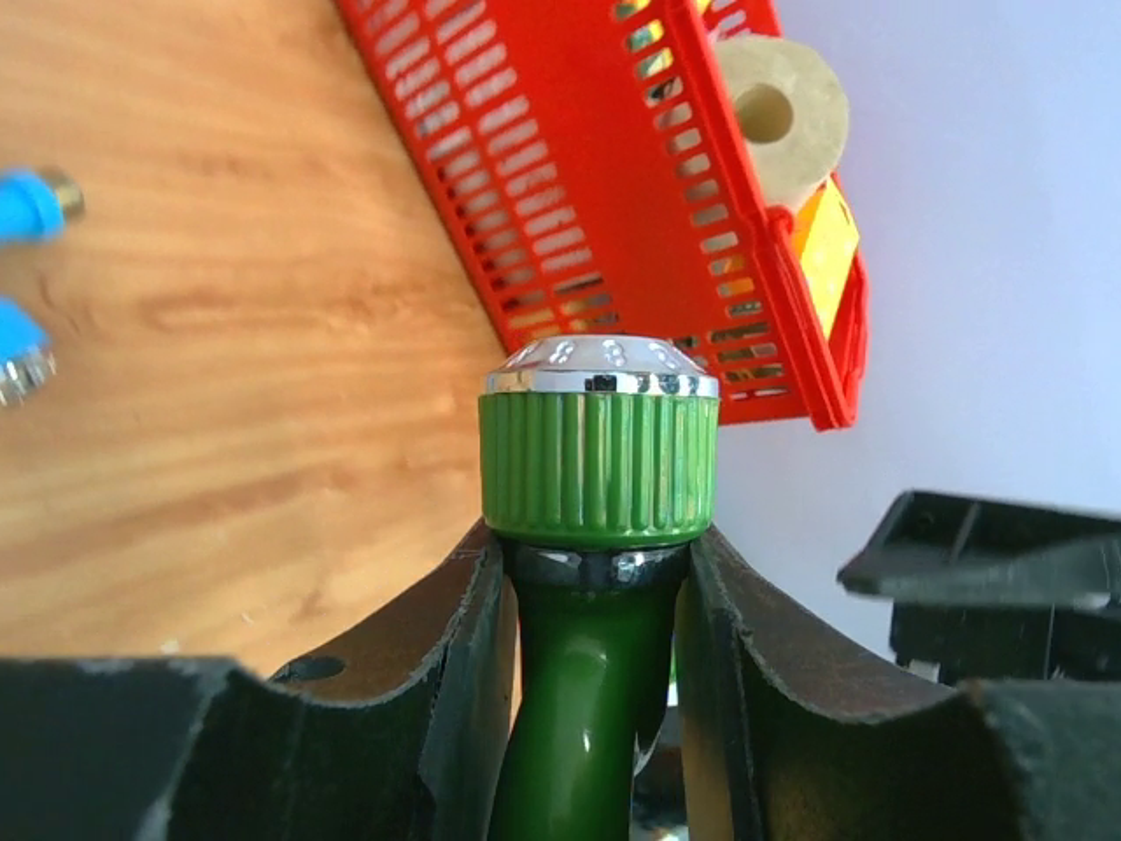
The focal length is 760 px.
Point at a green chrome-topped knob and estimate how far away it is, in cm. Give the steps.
Position in the image: (599, 403)
Endpoints: (480, 441), (713, 441)
Apparent size = 713 - 480 = 233 px
Physical size ≈ 3.5 cm
Distance from the camera = focal length * physical size / apparent size = 760 * 3.5 / 233 = 11.4 cm
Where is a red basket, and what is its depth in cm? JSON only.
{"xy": [578, 153], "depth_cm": 48.6}
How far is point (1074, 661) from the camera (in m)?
0.246
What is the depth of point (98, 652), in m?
0.298
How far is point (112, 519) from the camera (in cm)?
31.3
